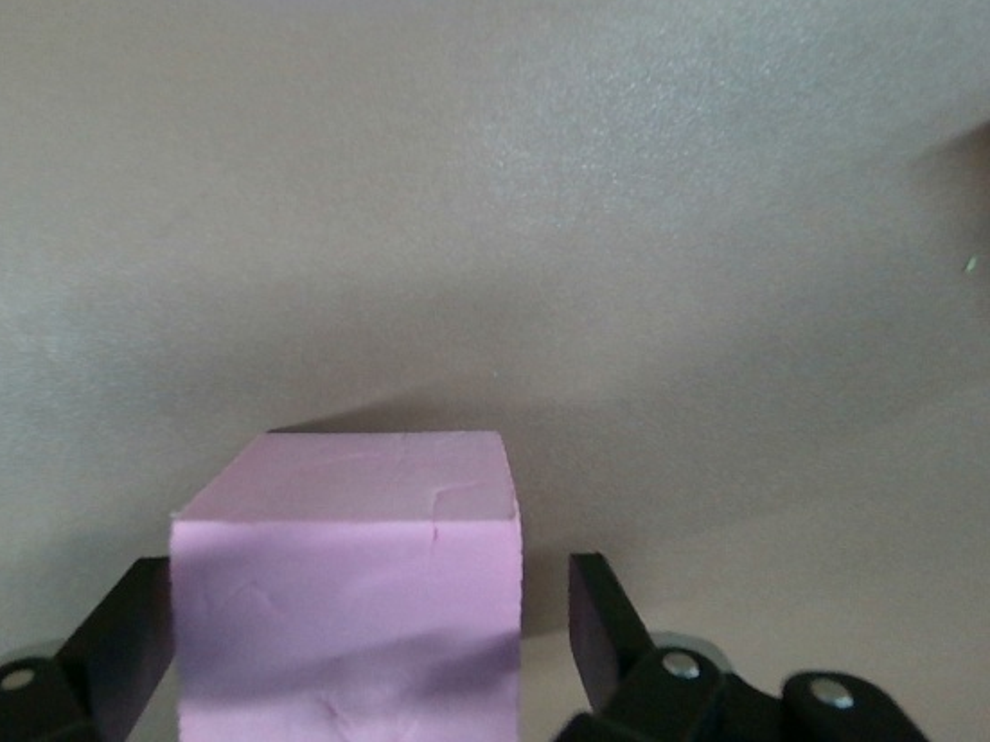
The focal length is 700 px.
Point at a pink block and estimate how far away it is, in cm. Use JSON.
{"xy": [349, 563], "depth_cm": 11.6}
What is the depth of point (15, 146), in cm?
17.7
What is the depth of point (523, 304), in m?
0.18
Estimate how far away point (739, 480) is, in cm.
17.9
